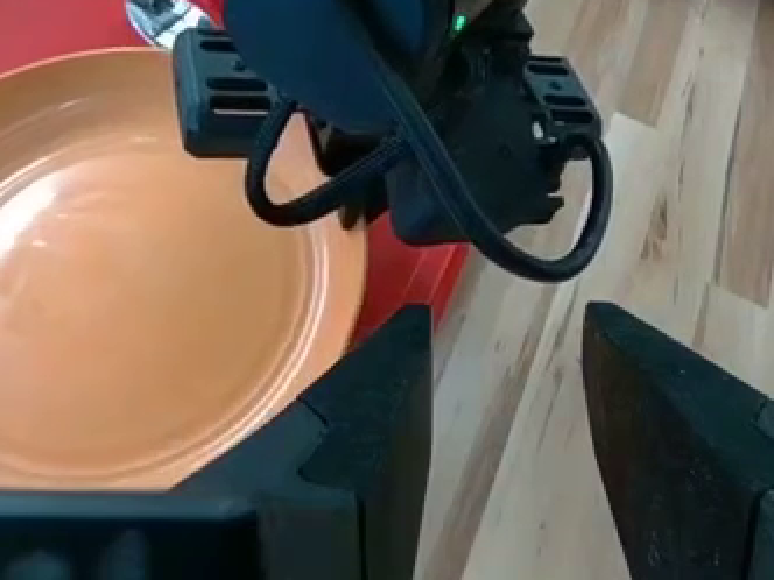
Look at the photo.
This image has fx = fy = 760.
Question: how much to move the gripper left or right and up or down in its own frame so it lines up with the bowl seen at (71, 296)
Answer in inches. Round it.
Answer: You'd move 7 in left and 4 in down.

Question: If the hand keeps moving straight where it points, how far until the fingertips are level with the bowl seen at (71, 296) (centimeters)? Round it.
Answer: Roughly 22 cm ahead of the tips.

